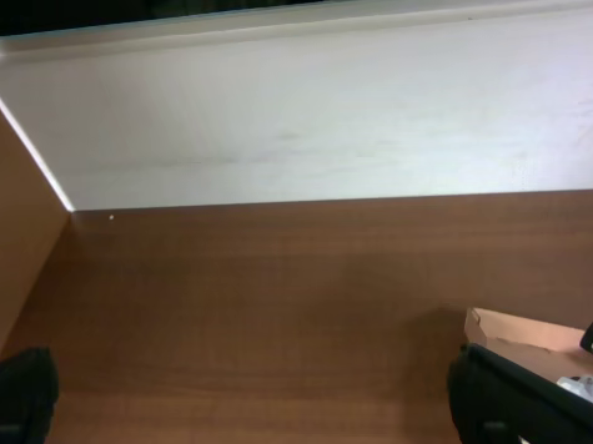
The real-world distance between the surface at (407, 122) and the surface at (272, 182) is approximately 0.29 m.
Of the surface at (31, 213) and the surface at (261, 405), the lower depth value goes to the surface at (261, 405).
The camera sees the surface at (406, 212) at a depth of 0.86 m.
From the camera, the surface at (272, 182) is more distant than the surface at (499, 284) by 0.13 m.
